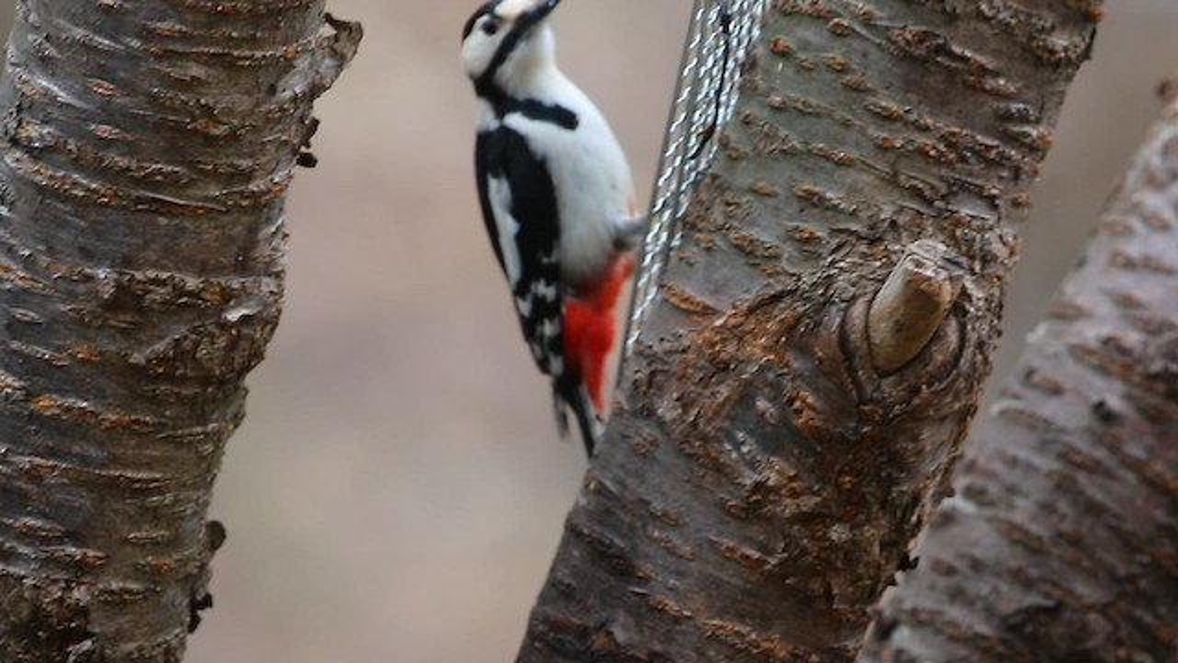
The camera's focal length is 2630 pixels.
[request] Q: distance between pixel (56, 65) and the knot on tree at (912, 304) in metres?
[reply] 0.41
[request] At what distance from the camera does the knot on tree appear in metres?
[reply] 1.17
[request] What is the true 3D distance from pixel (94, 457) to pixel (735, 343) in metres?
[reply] 0.31
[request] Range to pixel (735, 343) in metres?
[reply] 1.24
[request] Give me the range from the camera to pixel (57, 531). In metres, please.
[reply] 1.25
